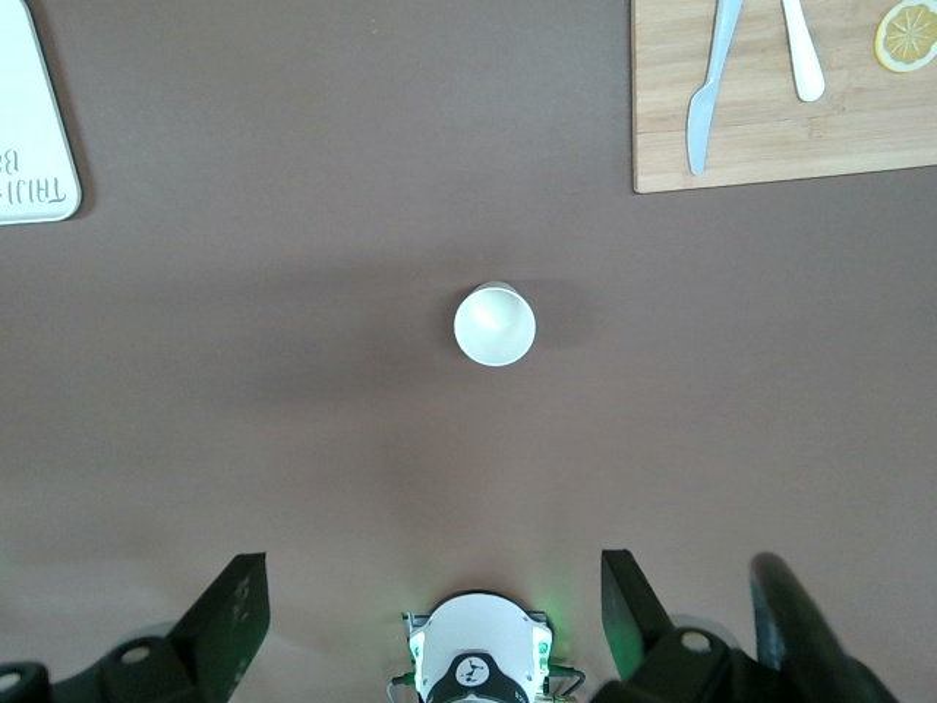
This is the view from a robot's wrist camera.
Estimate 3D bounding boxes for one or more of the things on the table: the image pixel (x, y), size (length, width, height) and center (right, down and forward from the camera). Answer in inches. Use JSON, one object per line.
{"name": "white cup", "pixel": [494, 325], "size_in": [2.9, 2.9, 2.9], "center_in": [1.1, -1.3, 22.7]}

